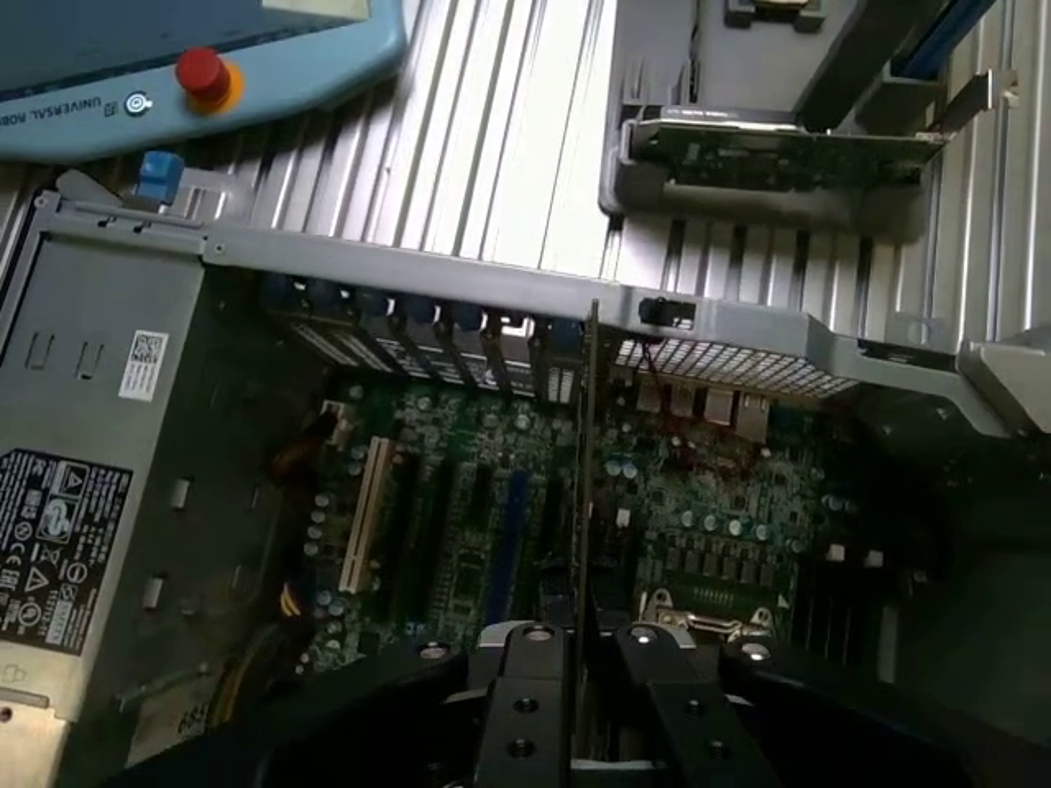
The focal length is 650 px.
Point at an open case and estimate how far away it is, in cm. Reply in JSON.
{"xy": [413, 263], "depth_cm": 23.5}
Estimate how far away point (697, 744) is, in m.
0.077
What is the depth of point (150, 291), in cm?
24.1
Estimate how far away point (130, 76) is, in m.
0.408
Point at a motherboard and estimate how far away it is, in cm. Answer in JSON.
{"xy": [475, 508], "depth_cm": 36.6}
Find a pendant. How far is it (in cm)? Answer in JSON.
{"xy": [163, 51], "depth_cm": 41.1}
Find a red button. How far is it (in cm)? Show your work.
Position in the image: (204, 74)
Edges: (176, 74), (229, 74)
Size in pixels = 229 - 176 = 53 px
Physical size ≈ 3.0 cm
Distance = focal length * physical size / size in pixels = 650 * 3.0 / 53 = 36.8 cm
